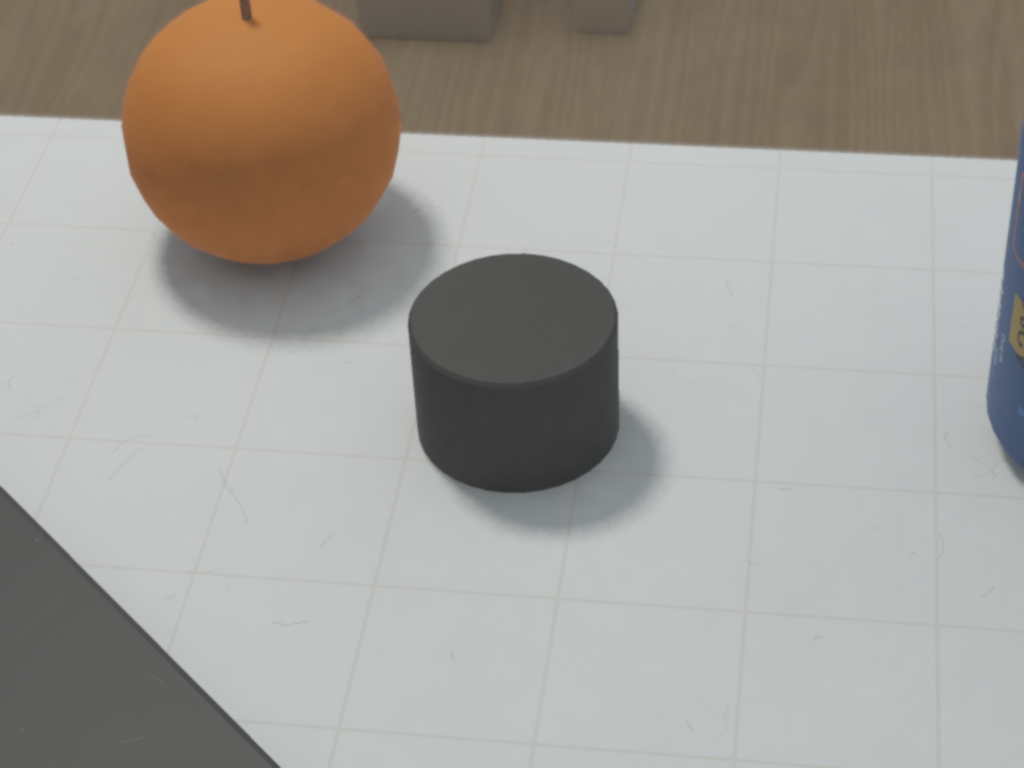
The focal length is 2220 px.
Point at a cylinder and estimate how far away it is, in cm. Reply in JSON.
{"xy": [515, 372], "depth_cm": 46.1}
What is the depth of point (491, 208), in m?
0.557
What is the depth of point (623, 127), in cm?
193.6
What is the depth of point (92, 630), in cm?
43.8
